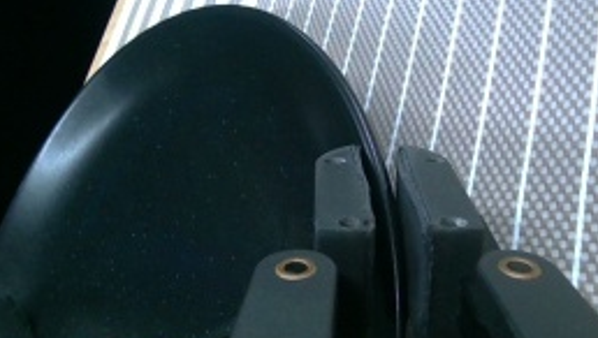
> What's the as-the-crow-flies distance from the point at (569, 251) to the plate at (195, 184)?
124 mm
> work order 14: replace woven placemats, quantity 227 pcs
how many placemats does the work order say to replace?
227 pcs
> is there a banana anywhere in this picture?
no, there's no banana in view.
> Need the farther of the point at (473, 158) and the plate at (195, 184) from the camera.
the plate at (195, 184)
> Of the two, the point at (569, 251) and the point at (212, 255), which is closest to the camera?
the point at (569, 251)
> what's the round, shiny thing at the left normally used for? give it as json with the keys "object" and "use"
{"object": "plate", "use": "serving or holding food"}
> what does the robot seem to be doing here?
it seems to be gripping a dish by its rim, or about to.
